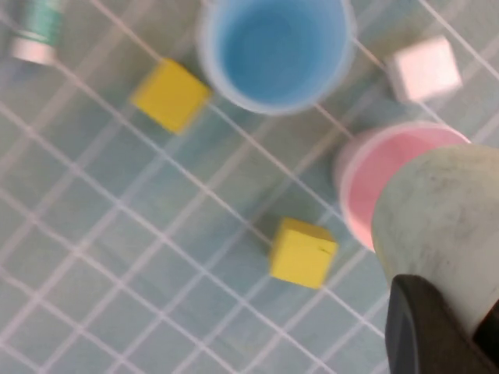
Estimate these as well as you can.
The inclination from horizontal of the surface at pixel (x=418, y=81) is 4 degrees.
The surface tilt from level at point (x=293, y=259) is 1 degree.
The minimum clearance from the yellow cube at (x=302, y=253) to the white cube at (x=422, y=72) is 99 mm.
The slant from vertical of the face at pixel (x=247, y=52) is 89 degrees.
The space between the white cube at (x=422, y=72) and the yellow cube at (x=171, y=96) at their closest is 117 mm.
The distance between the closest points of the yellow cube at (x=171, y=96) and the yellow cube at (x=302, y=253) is 91 mm.
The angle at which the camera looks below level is 81 degrees.
